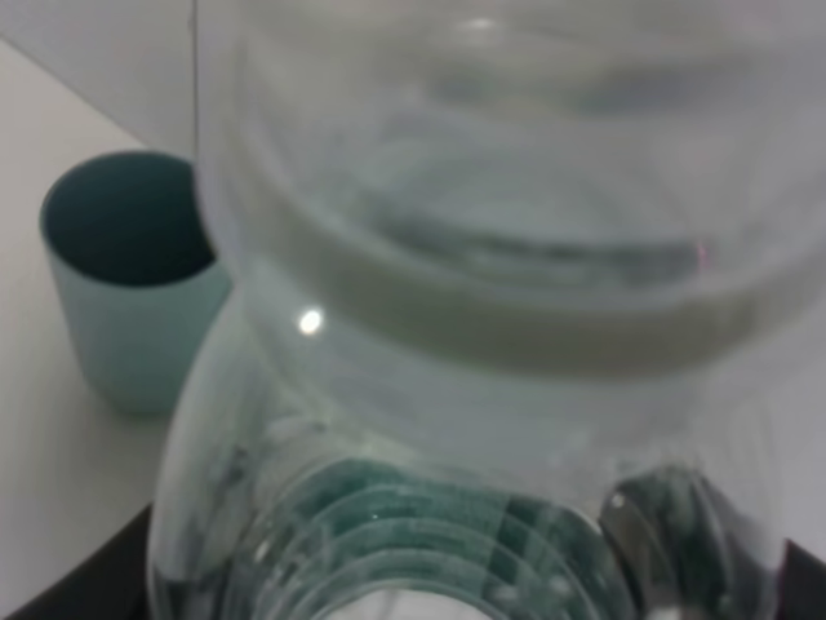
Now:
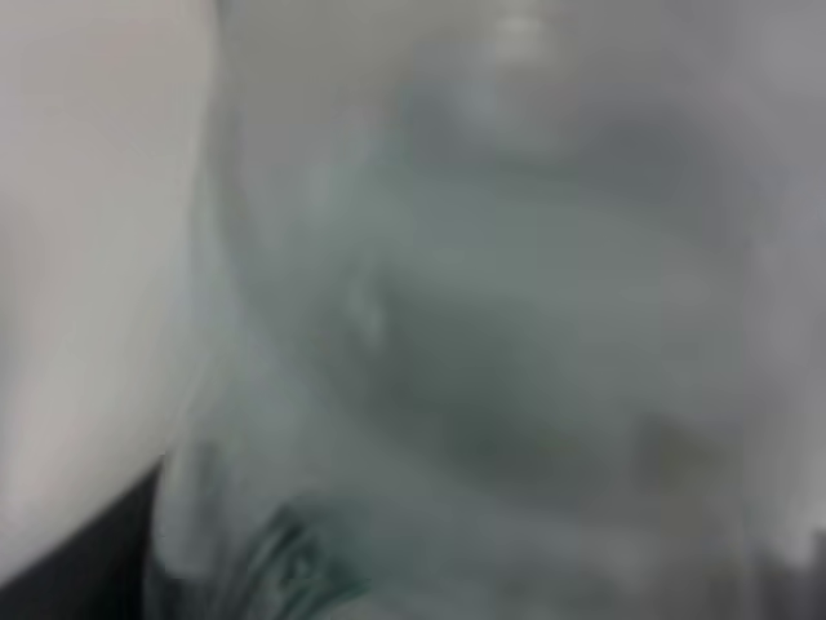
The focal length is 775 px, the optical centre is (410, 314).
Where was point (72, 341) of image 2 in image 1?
out of view
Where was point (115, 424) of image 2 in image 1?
out of view
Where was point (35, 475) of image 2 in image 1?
out of view
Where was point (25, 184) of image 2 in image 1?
out of view
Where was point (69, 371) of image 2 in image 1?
out of view
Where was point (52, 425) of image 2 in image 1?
out of view
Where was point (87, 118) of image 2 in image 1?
out of view
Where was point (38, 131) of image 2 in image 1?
out of view
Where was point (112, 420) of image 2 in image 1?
out of view
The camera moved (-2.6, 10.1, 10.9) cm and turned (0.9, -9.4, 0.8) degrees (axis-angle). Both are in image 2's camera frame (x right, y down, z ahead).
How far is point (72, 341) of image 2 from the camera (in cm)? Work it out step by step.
In image 1: out of view, so can't triangulate
Estimated depth ~ 20.8 cm
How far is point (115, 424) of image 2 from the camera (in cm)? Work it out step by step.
In image 1: out of view, so can't triangulate
Estimated depth ~ 19.5 cm
